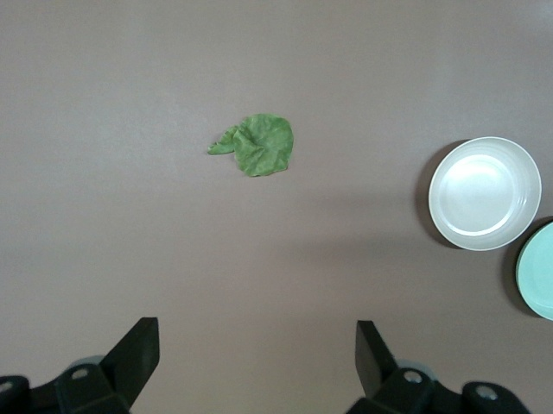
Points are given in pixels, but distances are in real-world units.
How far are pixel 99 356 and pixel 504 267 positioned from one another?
770 millimetres

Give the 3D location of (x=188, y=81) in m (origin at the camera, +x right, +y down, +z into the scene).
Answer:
(-0.151, -0.216, 0.557)

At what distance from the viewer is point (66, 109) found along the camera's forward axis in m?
0.556

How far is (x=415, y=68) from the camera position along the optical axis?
1.855 feet

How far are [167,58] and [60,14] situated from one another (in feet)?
0.594

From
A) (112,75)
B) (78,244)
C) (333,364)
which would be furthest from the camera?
(333,364)

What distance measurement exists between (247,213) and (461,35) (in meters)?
0.473

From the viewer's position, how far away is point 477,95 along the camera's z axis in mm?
574

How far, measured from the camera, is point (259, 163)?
56.5 centimetres

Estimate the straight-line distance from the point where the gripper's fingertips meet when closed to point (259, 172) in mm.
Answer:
424

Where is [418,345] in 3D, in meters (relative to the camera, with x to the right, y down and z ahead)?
(0.265, 0.257, 0.633)

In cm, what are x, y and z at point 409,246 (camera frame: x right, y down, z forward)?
(23.8, 6.5, 60.7)

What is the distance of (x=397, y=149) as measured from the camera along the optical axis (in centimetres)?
58.3

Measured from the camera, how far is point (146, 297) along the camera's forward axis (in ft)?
1.983

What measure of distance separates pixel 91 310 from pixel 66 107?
36.0 cm

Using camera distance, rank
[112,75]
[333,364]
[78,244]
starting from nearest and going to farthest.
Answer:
[112,75] → [78,244] → [333,364]

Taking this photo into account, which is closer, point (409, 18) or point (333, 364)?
point (409, 18)

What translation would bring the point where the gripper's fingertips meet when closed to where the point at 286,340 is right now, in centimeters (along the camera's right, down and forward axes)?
(2.4, 18.0, 45.9)

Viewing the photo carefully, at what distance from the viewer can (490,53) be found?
566 mm

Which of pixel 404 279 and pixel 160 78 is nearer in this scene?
pixel 160 78

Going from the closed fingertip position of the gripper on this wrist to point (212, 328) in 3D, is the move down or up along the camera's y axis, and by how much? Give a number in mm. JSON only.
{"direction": "down", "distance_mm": 155}

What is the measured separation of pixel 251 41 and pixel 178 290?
0.449 metres

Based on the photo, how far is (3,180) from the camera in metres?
0.569

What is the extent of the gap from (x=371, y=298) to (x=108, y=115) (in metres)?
0.564

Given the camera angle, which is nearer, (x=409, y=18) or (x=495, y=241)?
(x=409, y=18)

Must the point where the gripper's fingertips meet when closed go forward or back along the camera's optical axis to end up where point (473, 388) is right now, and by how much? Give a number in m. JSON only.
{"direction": "back", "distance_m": 0.066}

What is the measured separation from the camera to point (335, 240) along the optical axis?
601 millimetres
